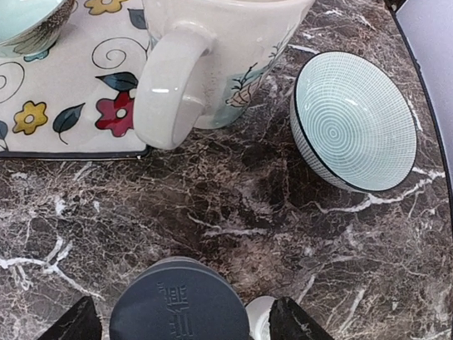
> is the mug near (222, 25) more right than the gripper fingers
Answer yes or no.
yes
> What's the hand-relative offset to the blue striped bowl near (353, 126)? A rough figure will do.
right 0.14m, up 0.03m and forward 0.14m
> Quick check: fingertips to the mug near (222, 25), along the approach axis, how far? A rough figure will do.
0.06m
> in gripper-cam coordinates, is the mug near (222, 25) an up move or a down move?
up
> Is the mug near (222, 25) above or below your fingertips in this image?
above
